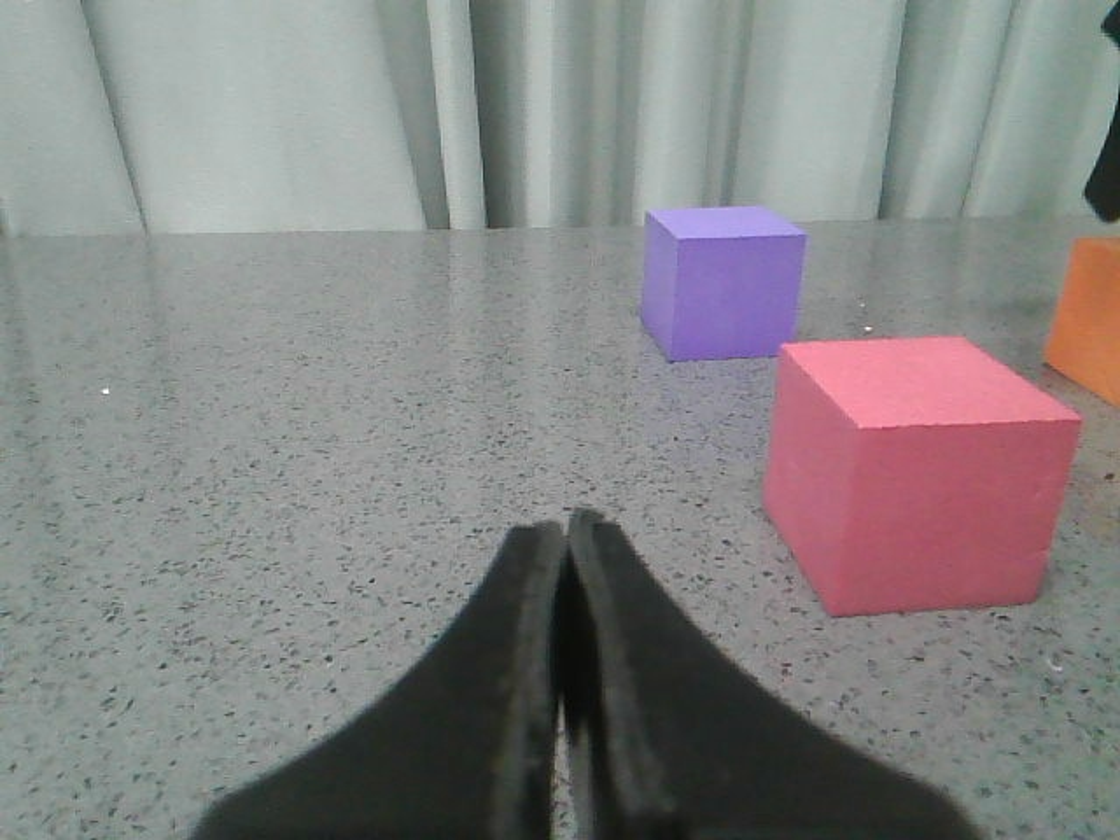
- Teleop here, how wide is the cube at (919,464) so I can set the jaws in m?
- Somewhere near 0.087 metres.
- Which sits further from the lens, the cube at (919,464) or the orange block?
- Farther: the orange block
